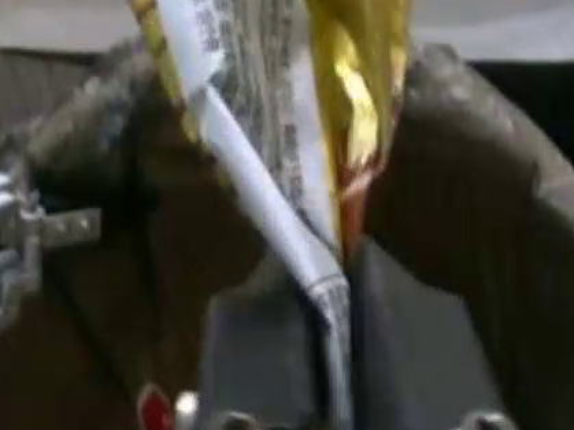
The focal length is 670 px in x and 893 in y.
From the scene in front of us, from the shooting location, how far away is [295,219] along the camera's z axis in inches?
4.30

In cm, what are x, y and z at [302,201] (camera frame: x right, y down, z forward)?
(0.3, -0.1, 11.1)

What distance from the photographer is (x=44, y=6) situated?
0.590m

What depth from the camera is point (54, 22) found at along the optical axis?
0.599 m

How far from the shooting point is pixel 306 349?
0.103 metres

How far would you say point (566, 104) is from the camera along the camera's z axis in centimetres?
46.7

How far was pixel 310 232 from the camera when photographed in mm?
111

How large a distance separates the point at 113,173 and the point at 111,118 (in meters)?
0.018

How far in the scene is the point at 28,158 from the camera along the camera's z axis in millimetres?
259

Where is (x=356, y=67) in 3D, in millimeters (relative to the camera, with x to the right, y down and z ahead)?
(12, -18, 115)

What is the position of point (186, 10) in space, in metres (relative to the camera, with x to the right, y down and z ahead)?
(-0.015, -0.023, 0.101)

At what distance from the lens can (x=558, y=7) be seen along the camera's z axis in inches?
15.77

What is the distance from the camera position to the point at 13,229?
0.239m
